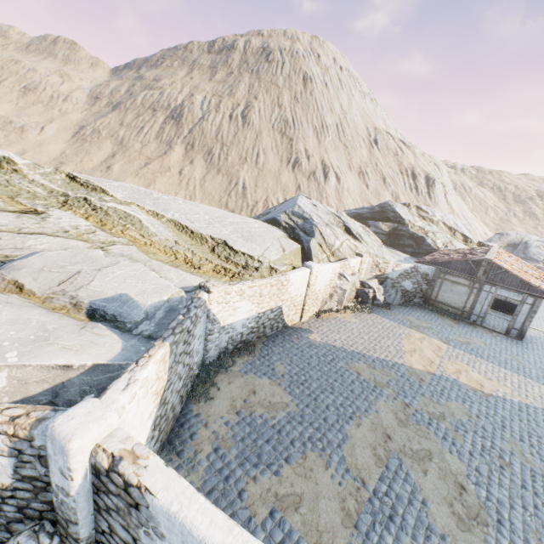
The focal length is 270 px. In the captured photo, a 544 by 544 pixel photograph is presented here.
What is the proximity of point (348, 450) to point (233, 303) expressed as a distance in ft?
19.7

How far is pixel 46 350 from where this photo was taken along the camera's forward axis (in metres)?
5.45

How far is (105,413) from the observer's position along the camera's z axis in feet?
13.4

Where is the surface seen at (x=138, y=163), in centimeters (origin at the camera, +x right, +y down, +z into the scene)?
(-2248, -1832, 4597)

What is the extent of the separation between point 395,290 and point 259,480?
1668 centimetres

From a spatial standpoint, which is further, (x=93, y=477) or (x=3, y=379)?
(x=3, y=379)

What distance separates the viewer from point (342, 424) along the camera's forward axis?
8695 millimetres

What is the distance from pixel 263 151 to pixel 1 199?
4639 centimetres

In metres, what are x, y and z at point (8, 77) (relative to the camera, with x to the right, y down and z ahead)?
(-57.79, -42.53, 59.56)

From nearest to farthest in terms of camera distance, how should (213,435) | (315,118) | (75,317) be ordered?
(75,317)
(213,435)
(315,118)

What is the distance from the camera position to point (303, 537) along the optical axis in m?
5.72

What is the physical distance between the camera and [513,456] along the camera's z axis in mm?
8602

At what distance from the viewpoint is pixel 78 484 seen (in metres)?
3.81

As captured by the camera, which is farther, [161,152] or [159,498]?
[161,152]

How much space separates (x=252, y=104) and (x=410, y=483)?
64.7 meters

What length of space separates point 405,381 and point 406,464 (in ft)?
13.6

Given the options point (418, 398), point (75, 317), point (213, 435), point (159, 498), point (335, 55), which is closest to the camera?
point (159, 498)

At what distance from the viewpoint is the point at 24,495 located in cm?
435

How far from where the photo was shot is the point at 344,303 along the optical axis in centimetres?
1748

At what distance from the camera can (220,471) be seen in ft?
22.1

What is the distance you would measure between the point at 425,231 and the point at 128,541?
3436cm

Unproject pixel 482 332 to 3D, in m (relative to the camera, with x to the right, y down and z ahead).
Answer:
(13.51, 3.90, 17.47)

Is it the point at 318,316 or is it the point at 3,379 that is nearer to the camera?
the point at 3,379
